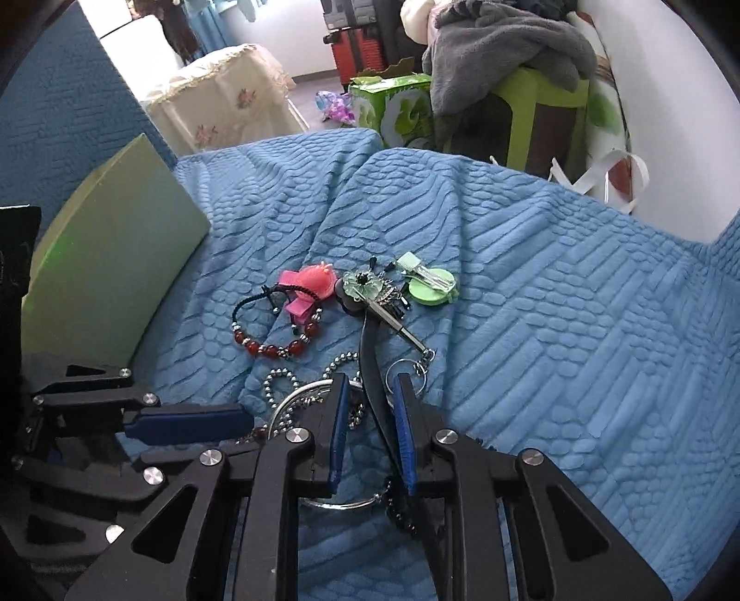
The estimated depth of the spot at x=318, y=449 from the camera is 7.3 cm.
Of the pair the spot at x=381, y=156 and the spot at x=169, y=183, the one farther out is the spot at x=381, y=156.
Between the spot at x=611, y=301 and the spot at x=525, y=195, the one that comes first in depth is the spot at x=611, y=301.
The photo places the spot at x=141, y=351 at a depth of 16.9 cm.
